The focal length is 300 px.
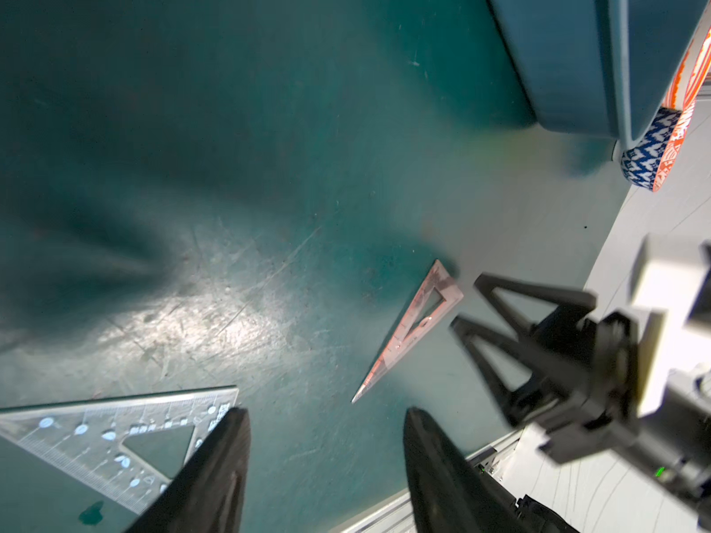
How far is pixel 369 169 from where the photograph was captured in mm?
158

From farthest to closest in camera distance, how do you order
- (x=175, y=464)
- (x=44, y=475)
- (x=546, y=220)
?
(x=546, y=220)
(x=175, y=464)
(x=44, y=475)

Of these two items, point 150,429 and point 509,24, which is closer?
point 150,429

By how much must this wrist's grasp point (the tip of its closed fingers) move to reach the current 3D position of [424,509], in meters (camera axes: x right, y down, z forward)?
(0.027, 0.012, -0.013)

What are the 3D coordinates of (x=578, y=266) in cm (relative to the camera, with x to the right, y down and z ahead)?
(38.2, -0.1, 55.4)

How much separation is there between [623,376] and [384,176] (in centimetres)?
19.2

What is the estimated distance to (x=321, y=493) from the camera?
23.5 centimetres

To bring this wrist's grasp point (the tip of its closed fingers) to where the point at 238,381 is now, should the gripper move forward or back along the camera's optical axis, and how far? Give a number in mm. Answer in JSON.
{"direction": "forward", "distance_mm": 50}

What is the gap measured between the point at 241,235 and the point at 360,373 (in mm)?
135

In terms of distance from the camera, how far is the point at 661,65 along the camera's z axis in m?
0.256

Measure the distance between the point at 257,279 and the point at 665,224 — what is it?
0.807 metres

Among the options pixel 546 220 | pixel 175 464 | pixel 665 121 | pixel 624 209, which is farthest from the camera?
pixel 624 209

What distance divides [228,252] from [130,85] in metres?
0.061

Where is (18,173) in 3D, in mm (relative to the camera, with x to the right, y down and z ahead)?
(-93, -24, 73)

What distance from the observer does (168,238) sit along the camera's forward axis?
10.3 centimetres

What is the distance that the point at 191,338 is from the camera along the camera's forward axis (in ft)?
0.399

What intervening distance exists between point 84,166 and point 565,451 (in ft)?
0.947

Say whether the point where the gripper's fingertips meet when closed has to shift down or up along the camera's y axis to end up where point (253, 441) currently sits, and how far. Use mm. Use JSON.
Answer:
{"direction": "down", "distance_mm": 45}

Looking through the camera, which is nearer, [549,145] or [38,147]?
[38,147]

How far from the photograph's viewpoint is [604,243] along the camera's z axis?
67.3 centimetres

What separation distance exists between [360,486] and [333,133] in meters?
0.280

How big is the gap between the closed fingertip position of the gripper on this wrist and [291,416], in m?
0.098

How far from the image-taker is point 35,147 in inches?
2.89

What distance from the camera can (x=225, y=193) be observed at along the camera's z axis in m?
0.112

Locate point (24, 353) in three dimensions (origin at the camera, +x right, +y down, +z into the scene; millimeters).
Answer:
(-106, 26, 86)

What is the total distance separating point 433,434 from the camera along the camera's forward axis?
0.273ft
